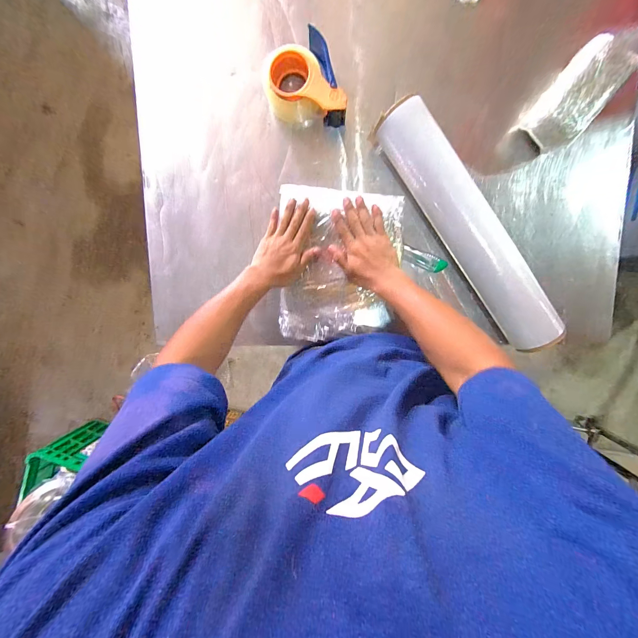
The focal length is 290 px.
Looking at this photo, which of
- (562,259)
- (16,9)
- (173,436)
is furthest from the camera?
(16,9)

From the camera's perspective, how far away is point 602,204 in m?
0.586

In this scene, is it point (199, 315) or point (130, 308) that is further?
point (130, 308)

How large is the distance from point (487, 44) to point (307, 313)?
0.621 metres

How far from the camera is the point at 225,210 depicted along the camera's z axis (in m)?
0.630

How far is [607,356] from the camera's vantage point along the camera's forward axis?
1364mm

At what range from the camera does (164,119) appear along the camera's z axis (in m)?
0.607

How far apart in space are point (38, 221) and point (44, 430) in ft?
3.376

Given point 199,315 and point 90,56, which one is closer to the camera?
point 199,315

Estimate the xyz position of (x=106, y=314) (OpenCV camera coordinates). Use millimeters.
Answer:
(-1079, -21, 1494)

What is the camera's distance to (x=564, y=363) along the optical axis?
1.379 meters

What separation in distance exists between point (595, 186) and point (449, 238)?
1.054 feet

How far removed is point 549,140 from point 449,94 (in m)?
0.204

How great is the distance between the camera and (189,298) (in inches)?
25.80

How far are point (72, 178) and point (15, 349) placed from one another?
0.925 meters

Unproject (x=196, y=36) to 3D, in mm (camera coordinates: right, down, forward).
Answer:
(-246, -570, 592)

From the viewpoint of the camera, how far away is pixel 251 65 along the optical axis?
23.61 inches

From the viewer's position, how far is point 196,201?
0.632 m

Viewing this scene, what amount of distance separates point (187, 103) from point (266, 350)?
3.374 feet

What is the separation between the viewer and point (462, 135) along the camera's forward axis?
590 millimetres

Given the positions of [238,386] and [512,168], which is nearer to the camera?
[512,168]

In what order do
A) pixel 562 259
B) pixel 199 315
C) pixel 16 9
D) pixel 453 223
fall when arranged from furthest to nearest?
1. pixel 16 9
2. pixel 562 259
3. pixel 453 223
4. pixel 199 315

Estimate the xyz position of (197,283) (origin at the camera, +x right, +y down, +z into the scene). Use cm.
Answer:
(-27.0, -7.9, 65.2)
